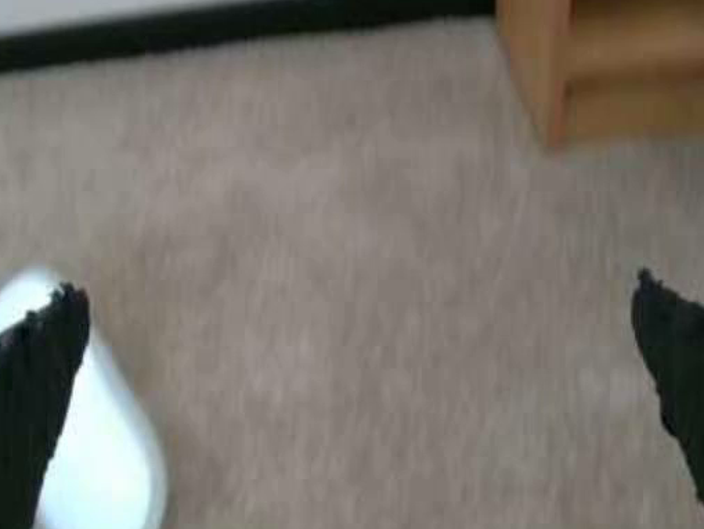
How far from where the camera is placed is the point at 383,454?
453mm

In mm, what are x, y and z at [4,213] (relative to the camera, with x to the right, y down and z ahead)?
(-380, -42, 722)

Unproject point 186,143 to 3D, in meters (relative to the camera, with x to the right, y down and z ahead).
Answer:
(-0.196, -0.106, 0.794)

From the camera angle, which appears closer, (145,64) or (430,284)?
(430,284)

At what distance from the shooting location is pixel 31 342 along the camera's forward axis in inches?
3.98

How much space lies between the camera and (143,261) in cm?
63.5

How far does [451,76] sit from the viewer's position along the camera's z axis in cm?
85.0

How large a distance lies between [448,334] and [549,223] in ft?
0.499

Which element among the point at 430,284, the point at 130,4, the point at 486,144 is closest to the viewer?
the point at 430,284

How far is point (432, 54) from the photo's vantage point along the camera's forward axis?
0.901 meters

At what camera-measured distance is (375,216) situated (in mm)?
653

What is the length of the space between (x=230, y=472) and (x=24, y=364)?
0.368 metres

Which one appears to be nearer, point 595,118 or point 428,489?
point 428,489

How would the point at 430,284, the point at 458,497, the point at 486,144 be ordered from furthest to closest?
the point at 486,144 > the point at 430,284 > the point at 458,497

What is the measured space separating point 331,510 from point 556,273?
258mm

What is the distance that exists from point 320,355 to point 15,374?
431 millimetres

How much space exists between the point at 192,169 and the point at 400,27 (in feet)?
1.216

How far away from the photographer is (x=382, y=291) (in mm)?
572

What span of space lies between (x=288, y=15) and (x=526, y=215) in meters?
0.478

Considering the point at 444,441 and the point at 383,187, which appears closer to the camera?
the point at 444,441

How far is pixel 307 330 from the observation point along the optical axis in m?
0.546

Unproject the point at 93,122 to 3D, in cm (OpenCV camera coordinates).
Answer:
(-33.4, -13.7, 86.1)

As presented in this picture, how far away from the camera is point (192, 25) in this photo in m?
0.973
